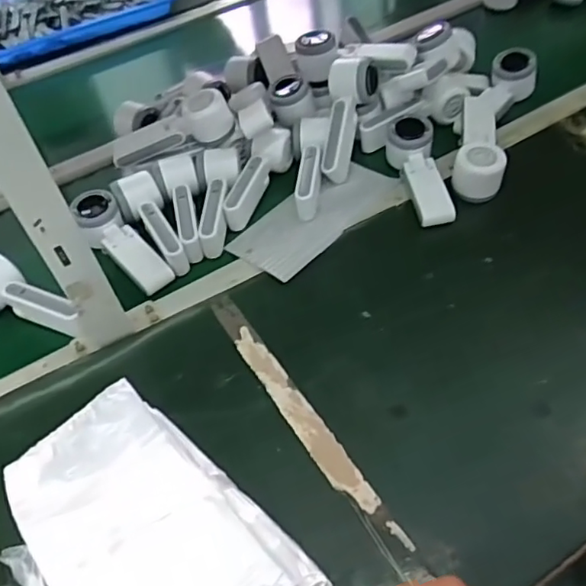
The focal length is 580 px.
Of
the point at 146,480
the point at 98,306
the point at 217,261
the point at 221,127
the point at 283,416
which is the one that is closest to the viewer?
the point at 146,480

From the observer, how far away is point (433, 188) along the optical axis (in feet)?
2.294

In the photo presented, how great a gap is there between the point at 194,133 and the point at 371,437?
46.5cm

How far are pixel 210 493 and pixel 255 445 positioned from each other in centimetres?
7.6

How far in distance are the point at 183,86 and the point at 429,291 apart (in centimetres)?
51.1

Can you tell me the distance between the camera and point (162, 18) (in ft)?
3.719

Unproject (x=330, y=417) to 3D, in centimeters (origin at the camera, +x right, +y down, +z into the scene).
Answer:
(3.6, 11.8, 55.0)

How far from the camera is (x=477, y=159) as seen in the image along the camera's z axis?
68.6 centimetres

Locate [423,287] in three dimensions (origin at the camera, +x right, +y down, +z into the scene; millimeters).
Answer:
(146, -6, 649)

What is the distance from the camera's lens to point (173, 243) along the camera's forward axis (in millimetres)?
669

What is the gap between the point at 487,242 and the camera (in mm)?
669

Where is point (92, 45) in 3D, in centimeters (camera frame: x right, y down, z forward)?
(-37.4, -46.3, 108.3)

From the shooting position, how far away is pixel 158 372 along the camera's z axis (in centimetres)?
58.5

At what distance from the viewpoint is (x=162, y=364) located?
0.591 metres

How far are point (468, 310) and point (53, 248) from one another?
0.417 m

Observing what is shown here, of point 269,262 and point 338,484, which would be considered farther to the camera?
point 269,262

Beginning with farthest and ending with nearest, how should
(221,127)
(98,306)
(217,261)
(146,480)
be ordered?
(221,127) → (217,261) → (98,306) → (146,480)

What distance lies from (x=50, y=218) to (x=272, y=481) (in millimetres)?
297

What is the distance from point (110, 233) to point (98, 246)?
0.023 meters

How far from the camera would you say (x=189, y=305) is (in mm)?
643

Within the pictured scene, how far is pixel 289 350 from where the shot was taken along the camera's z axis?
23.55 inches

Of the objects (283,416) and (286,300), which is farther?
(286,300)

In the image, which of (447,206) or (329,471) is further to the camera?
(447,206)
